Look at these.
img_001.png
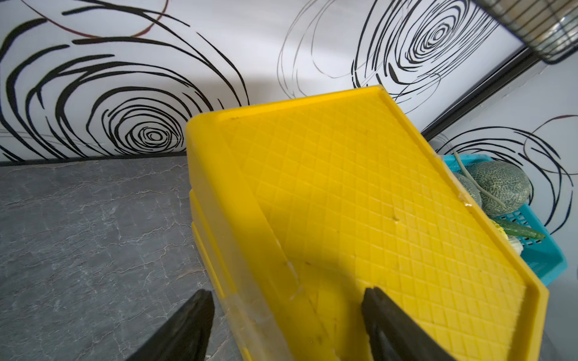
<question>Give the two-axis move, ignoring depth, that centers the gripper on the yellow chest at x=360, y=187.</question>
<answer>Right 47 mm; up 27 mm.</answer>
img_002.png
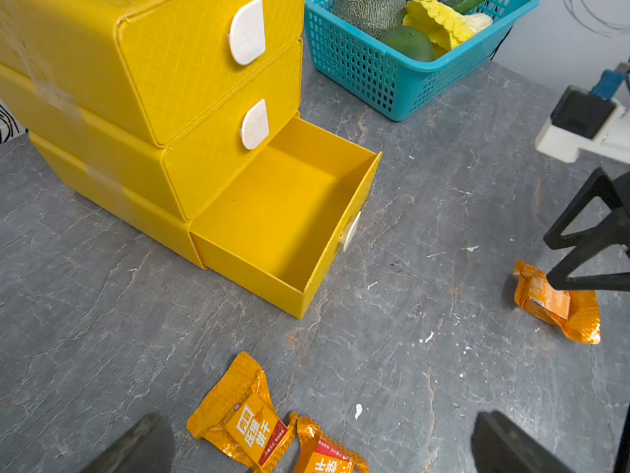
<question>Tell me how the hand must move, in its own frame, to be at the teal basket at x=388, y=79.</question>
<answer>Right 93 mm; up 72 mm; forward 432 mm.</answer>
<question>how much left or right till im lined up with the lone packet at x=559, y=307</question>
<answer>Right 244 mm.</answer>
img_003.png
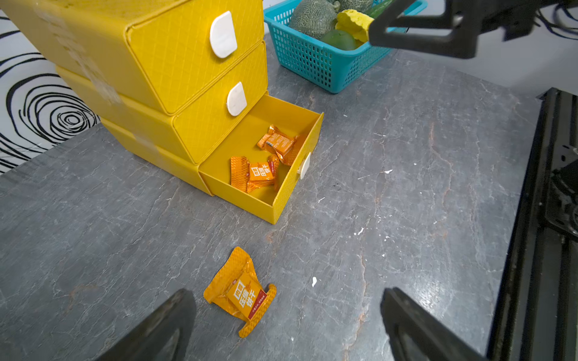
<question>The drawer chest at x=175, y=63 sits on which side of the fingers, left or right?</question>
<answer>Left.</answer>
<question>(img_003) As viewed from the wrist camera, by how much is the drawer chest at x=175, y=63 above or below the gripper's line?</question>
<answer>Up 96 mm.</answer>
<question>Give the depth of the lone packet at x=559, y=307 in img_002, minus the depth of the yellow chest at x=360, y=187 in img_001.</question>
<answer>203 mm.</answer>
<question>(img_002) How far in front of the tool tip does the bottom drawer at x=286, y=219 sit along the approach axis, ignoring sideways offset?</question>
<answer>Approx. 285 mm.</answer>
